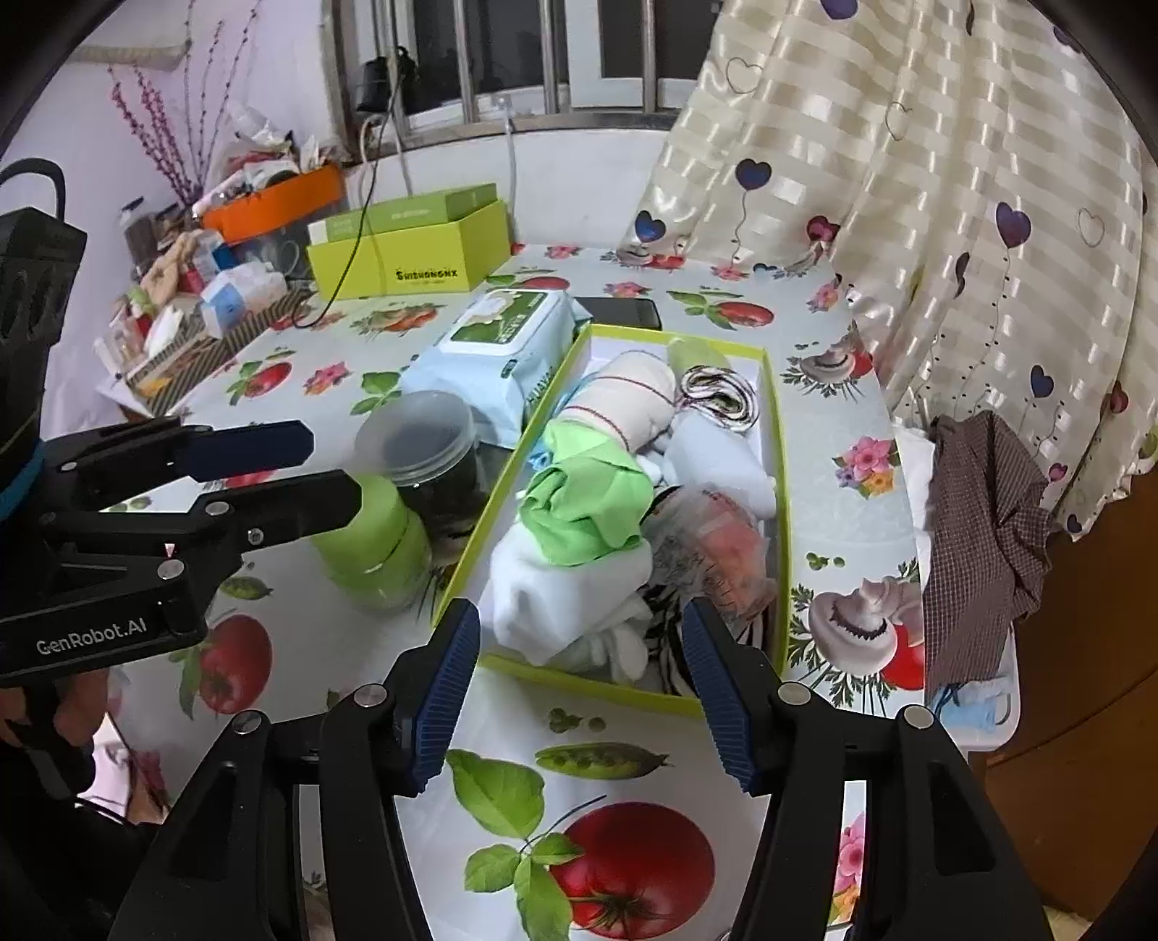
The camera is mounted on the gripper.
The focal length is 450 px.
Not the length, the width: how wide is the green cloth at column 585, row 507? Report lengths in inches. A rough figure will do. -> About 2 inches
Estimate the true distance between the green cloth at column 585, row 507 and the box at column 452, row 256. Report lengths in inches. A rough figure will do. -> About 18 inches
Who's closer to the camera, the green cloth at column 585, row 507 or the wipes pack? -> The green cloth
